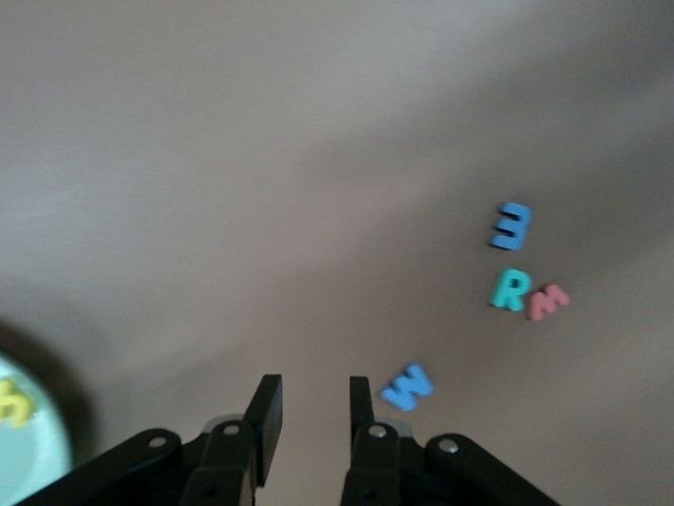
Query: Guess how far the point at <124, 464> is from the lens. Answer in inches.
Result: 3.9 in
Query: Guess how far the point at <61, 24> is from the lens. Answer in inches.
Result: 10.1 in
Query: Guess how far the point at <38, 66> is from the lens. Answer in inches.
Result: 10.2 in
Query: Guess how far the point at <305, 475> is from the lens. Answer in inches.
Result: 13.9 in
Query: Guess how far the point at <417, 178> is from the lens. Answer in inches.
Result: 12.5 in
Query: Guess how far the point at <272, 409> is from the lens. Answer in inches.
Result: 5.6 in
